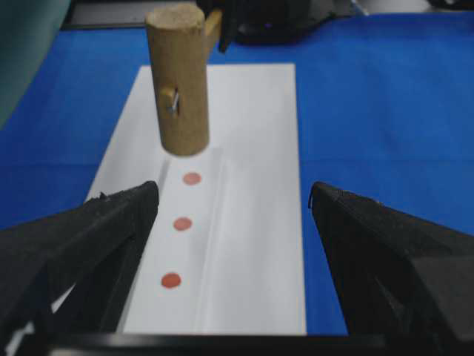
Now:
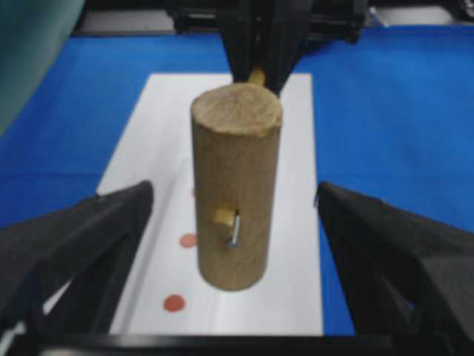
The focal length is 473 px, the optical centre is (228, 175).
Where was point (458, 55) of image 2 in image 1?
[434, 42]
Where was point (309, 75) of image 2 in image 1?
[292, 64]
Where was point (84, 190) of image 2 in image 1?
[82, 180]
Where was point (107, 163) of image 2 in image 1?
[102, 153]
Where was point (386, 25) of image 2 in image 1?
[366, 13]
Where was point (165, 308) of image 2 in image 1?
[163, 285]
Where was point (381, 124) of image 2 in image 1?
[361, 110]
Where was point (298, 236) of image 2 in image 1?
[283, 217]
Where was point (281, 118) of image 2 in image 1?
moved
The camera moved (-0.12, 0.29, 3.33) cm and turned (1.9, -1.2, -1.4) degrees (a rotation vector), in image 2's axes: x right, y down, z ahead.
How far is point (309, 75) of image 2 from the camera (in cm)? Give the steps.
In image 1: (292, 64)
Lens distortion: small
With the camera's turn undone = (292, 64) rotated by (-1.9, 1.2, 1.4) degrees = (304, 82)
Parallax in y = 82 − 75 = 7 px, too small to triangulate
Estimated depth ≈ 63.9 cm
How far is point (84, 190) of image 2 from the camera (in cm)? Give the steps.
In image 1: (82, 180)
Lens distortion: small
With the camera's turn undone = (82, 180) rotated by (-1.9, 1.2, 1.4) degrees = (92, 192)
Parallax in x = 92 − 84 = 8 px, too small to triangulate
Estimated depth ≈ 49.4 cm
